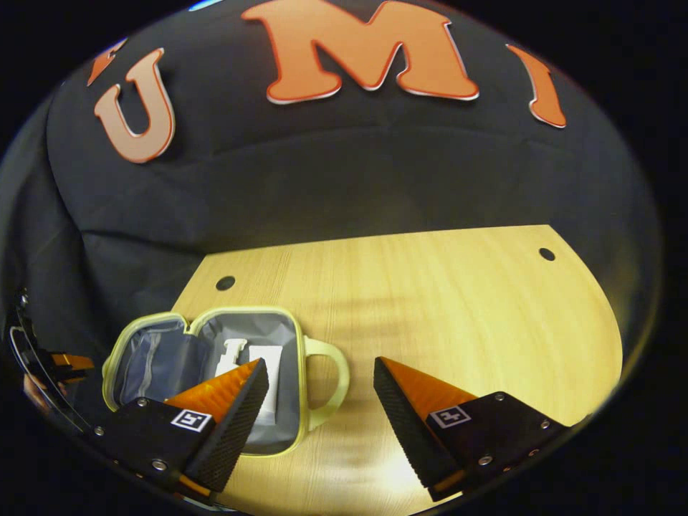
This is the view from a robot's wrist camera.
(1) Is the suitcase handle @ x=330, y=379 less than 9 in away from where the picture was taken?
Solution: No.
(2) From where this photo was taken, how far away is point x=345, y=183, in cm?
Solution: About 43.5 cm.
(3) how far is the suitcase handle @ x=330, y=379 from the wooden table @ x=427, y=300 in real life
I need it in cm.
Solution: Around 23.9 cm.
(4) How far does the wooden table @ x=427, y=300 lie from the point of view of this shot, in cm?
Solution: I'd say 41.4 cm.
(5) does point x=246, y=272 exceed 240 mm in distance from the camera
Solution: Yes.
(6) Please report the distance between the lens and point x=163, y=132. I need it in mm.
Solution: I'd say 272 mm.
